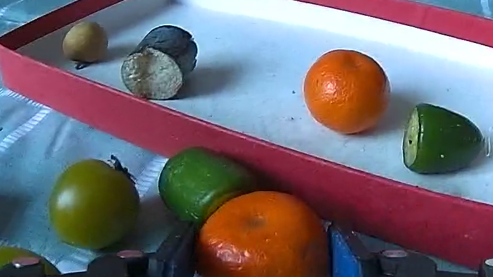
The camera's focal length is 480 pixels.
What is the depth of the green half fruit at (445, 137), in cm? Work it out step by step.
Real size ≈ 3.0 cm
Edges: (445, 108), (445, 174)
Size in the image = 174 − 108 = 66 px
Depth = focal length × real size / size in the image = 480 × 3.0 / 66 = 21.8 cm
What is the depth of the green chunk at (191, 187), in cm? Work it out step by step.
Real size ≈ 3.2 cm
Edges: (165, 205), (233, 160)
Size in the image = √((233 − 165)² + (205 − 160)²) = 82 px
Depth = focal length × real size / size in the image = 480 × 3.2 / 82 = 18.7 cm
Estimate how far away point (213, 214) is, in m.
0.153
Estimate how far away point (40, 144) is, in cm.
23.9
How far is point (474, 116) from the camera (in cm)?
25.5
